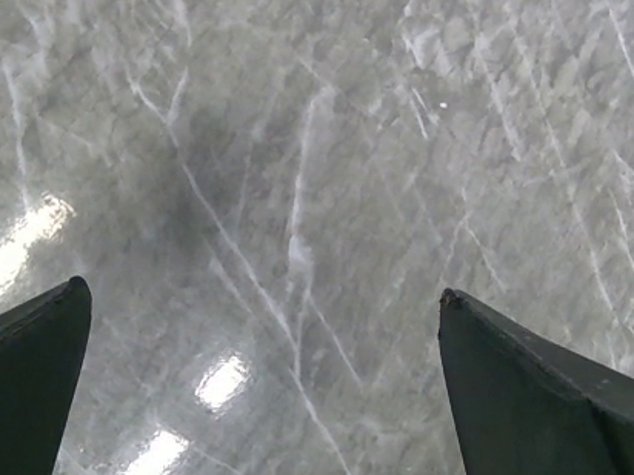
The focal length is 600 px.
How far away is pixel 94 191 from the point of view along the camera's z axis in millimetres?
284

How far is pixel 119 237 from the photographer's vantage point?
288 millimetres

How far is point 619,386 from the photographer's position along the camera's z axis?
0.090m

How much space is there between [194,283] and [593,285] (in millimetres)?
250

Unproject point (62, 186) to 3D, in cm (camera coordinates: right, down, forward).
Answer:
(-12.1, -2.4, 27.9)

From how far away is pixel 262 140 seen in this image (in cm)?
31.2

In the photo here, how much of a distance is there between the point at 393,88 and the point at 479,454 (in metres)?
0.251

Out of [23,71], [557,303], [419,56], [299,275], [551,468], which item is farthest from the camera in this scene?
[557,303]

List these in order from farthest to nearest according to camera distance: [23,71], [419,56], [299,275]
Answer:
[419,56]
[299,275]
[23,71]

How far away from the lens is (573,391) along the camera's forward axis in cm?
8.7

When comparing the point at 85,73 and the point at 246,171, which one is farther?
the point at 246,171

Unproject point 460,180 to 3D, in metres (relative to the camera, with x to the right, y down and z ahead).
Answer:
(0.083, -0.033, 0.353)

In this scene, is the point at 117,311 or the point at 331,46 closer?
the point at 117,311

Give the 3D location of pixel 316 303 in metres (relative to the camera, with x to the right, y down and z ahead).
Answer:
(-0.001, 0.035, 0.323)

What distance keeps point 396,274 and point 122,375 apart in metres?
0.155

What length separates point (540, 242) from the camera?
0.372 metres

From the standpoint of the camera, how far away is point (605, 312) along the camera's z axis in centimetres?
39.0

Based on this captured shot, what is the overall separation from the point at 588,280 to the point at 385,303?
14.1cm

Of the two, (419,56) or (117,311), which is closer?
(117,311)

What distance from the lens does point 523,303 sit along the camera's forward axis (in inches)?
14.52

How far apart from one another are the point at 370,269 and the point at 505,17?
0.173 metres

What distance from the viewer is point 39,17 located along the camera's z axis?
0.274 metres

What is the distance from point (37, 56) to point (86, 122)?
3.8cm
